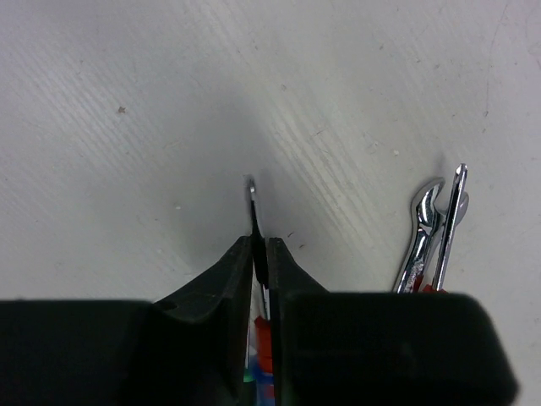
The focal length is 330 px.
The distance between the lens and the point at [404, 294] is 3.5 centimetres.
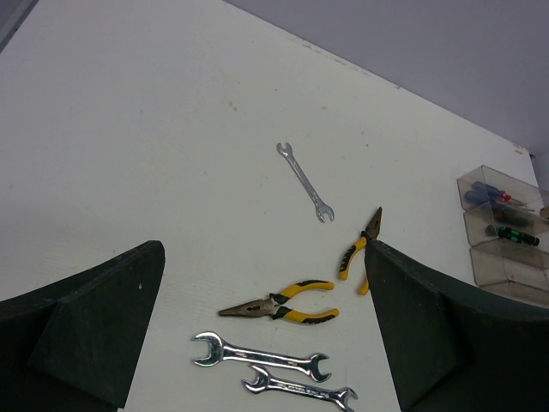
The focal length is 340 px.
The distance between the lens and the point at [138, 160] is 43.4 centimetres.
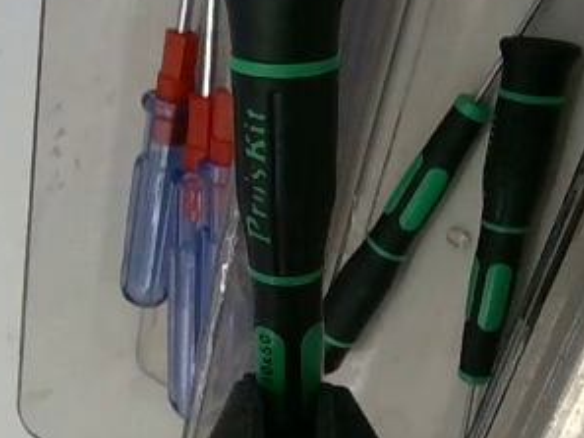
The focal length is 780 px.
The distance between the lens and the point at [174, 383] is 27.7 centimetres.
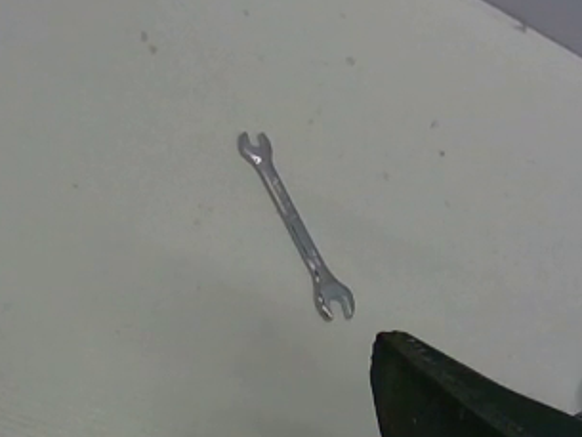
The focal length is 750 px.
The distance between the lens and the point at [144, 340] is 43.6 centimetres.
